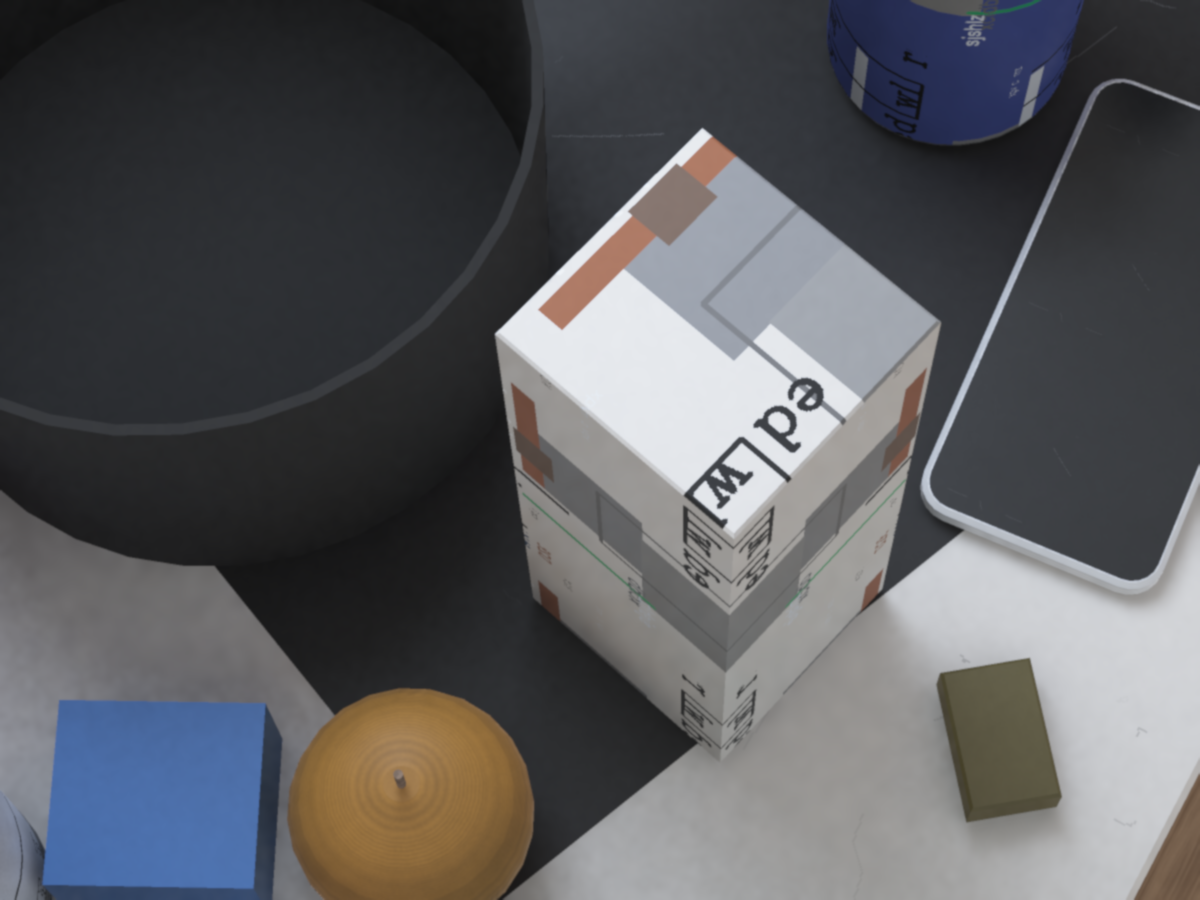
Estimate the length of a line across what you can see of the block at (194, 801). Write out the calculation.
True span ≈ 6.2 cm
Edges: (50, 799), (277, 803)
Apparent span = sqrt((277 - 50)^2 + (803 - 799)^2) = 227 px
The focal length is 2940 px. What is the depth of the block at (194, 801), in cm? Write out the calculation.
Distance = focal length * true span / apparent span = 2940 * 6.2 / 227 = 80.3 cm
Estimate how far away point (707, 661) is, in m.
0.746
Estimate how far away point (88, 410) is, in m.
0.864
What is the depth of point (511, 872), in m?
0.782
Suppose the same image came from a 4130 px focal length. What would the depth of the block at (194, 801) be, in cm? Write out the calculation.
Distance = focal length * true span / apparent span = 4130 * 6.2 / 227 = 112.8 cm
